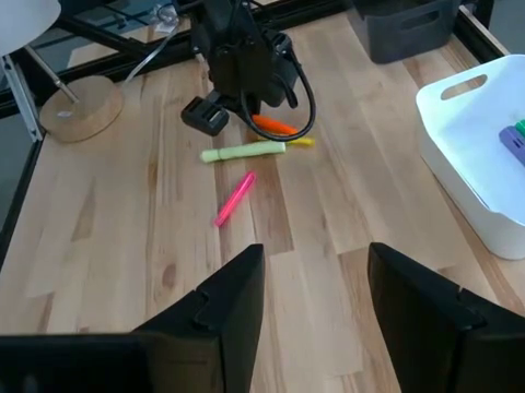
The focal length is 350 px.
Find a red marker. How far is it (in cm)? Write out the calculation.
Pixel: (247, 181)
Edge pixels: (215, 224), (254, 172)
Span in the image = √((254 − 215)² + (224 − 172)²) = 65 px
Actual span ≈ 8.5 cm
Depth = focal length × actual span ÷ span in the image = 350 × 8.5 ÷ 65 = 45.8 cm
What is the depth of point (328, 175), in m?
0.453
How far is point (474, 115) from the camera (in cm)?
43.1
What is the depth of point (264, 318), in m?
0.367
